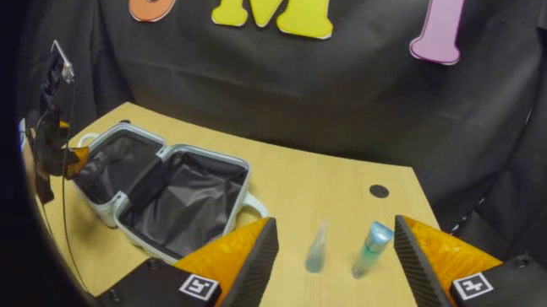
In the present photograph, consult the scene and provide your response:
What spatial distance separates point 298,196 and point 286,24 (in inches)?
19.07

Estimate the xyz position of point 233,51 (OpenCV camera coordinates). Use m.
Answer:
(-0.122, -0.310, 0.686)

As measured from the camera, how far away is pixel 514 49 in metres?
0.490

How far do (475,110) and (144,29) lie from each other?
3.724ft

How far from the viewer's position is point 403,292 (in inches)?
15.18

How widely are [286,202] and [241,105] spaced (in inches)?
14.01

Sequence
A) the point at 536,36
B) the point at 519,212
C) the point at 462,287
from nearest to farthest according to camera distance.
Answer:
the point at 462,287 < the point at 536,36 < the point at 519,212

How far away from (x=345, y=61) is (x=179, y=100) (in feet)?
1.830

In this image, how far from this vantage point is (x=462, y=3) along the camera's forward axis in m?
0.454

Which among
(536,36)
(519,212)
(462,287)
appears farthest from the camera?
(519,212)

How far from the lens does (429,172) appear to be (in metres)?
0.759

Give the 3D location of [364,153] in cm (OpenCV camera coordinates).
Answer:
(27.2, 0.6, 77.0)

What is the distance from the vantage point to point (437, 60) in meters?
0.554

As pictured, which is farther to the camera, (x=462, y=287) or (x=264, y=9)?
(x=264, y=9)

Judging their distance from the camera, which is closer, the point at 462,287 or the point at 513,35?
the point at 462,287

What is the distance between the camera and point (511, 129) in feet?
2.034

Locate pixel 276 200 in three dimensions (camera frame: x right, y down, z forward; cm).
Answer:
(0.2, 12.2, 60.4)

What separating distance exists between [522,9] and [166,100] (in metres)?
1.231

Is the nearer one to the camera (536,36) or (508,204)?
(536,36)

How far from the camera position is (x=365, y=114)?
696 millimetres

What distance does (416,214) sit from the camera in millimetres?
568

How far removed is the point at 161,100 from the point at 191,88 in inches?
6.45

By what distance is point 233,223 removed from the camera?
0.501 meters
